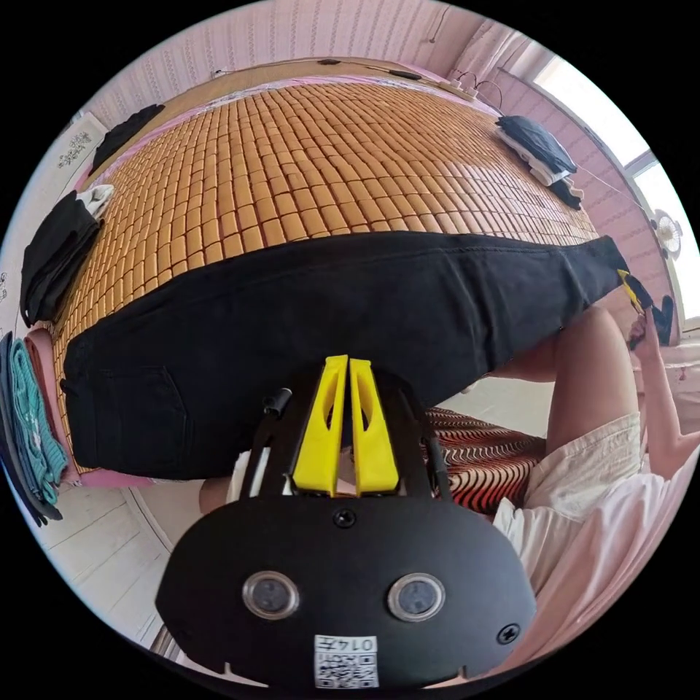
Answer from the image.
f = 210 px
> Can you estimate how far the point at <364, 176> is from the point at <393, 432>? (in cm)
31.2
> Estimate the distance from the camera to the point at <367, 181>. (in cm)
21.8
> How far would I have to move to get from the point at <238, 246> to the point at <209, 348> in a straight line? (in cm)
11.8
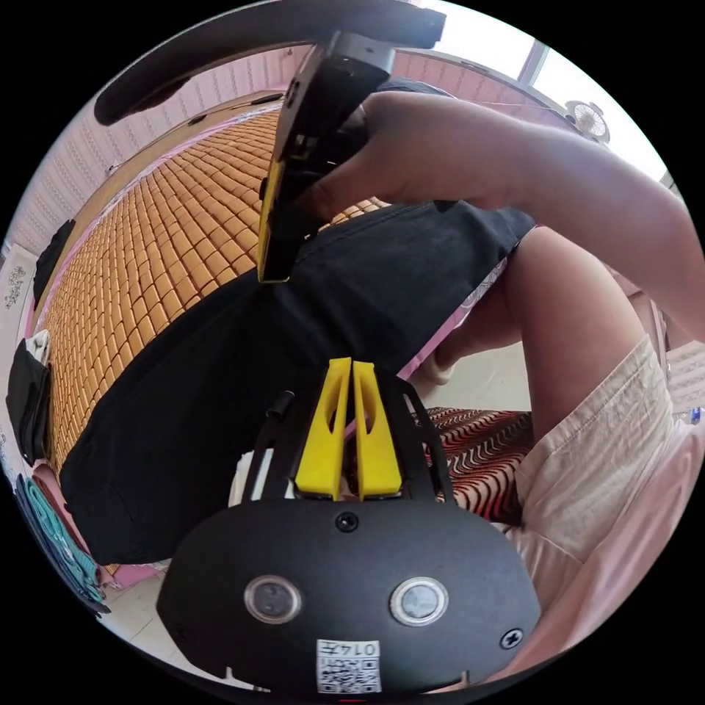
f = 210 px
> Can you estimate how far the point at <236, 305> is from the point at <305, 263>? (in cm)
7.7
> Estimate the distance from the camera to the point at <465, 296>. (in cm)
21.3
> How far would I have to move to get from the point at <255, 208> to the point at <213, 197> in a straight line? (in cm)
11.5
